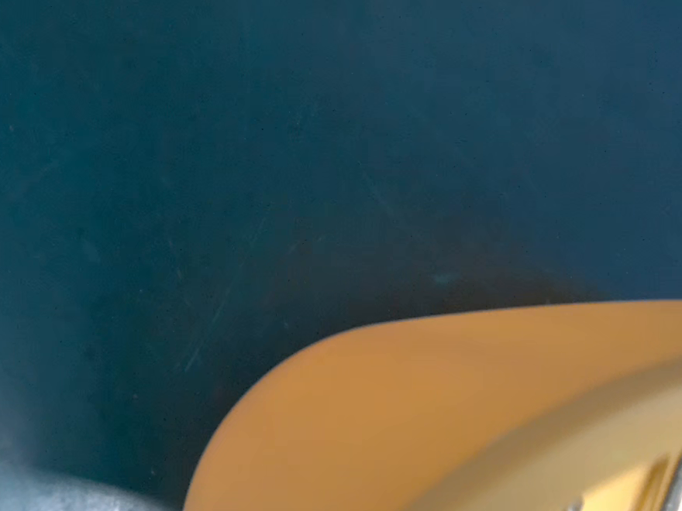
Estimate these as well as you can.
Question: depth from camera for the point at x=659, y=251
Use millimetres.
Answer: Depth: 143 millimetres.

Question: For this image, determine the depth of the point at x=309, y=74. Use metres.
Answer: The point at x=309, y=74 sits about 0.103 metres away.

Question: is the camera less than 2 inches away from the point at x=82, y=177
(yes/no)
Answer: No.

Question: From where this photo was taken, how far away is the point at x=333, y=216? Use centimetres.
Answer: Estimated at 10.9 centimetres.

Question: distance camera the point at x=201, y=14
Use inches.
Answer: The point at x=201, y=14 sits about 3.7 inches away.

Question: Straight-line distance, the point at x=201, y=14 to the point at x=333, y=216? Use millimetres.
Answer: Straight line: 42 millimetres.

